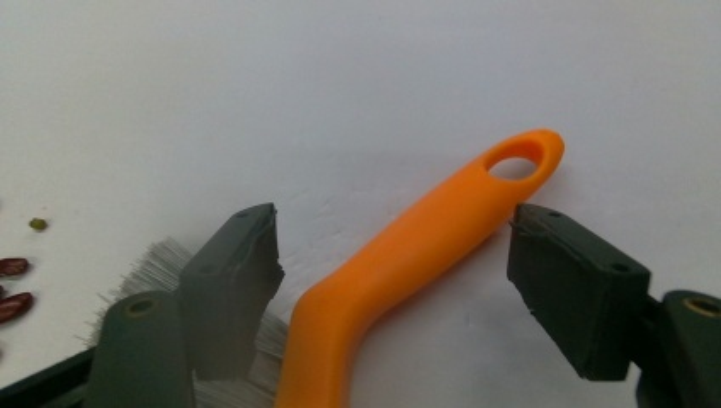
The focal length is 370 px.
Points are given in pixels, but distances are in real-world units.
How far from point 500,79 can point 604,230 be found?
0.307ft

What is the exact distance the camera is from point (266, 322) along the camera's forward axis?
0.314ft

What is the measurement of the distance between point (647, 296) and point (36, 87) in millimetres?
292

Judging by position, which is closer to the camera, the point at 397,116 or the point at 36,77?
the point at 397,116

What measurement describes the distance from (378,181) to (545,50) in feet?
0.42

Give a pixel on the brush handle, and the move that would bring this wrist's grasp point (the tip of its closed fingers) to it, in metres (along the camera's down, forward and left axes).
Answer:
(408, 255), offset (0.008, -0.012, -0.004)

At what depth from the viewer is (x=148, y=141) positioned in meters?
0.18

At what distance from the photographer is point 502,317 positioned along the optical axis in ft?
0.38

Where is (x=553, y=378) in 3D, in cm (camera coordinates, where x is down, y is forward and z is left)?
(5.0, 10.4, -5.5)

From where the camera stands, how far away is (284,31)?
0.23m

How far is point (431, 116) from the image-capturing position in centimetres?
17.4

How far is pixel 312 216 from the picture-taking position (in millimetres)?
143

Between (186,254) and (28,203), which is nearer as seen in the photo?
(186,254)

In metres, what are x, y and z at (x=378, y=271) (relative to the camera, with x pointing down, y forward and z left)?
(0.017, 0.092, -0.005)

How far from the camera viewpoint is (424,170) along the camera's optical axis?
0.504ft

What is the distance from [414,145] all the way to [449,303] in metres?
0.07

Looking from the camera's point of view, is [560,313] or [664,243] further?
[664,243]

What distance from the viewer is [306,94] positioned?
0.19 meters
